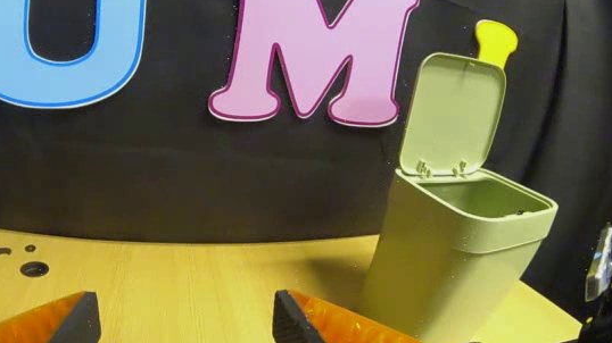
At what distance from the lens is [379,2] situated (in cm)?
55.1

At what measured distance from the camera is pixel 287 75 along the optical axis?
0.544 m

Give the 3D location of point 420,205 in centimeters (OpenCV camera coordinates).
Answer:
(14.7, 4.9, 44.5)

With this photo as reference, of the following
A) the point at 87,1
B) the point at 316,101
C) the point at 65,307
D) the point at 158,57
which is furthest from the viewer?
the point at 316,101

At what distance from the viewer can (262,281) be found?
60.6cm

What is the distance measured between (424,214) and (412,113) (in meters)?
0.168

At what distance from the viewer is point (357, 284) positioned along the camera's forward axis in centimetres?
64.4

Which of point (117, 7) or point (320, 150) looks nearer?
point (117, 7)

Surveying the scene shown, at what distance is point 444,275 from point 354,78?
0.370 meters

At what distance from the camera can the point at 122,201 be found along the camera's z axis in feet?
1.786

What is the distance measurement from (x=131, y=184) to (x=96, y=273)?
0.608 ft

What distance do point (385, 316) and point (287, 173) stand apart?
318 millimetres

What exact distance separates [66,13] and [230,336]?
56.3cm

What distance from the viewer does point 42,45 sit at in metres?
0.368

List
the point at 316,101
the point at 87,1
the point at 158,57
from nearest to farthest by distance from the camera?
the point at 87,1 → the point at 158,57 → the point at 316,101

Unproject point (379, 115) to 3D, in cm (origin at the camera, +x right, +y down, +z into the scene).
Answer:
(13.3, -10.7, 63.2)

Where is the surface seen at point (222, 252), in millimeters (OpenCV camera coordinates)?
(-150, 177, 662)

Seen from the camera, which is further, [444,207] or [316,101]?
[316,101]

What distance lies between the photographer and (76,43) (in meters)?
0.388

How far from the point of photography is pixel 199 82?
49.8 cm

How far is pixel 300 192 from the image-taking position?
0.656 m

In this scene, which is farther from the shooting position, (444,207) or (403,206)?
(403,206)

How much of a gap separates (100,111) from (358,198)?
49.3 cm
